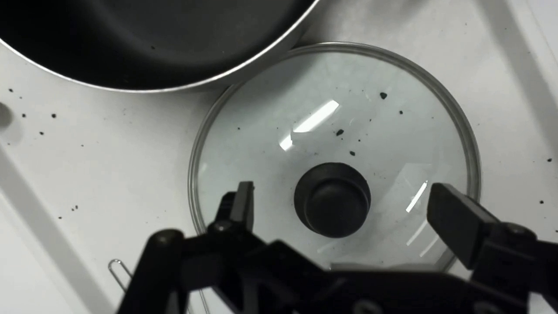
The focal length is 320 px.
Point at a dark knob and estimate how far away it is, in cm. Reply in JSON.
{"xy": [332, 191], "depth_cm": 27.2}
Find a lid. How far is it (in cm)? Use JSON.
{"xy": [341, 129], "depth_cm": 28.6}
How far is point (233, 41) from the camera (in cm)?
28.0
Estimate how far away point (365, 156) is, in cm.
28.8
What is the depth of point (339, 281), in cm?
8.2
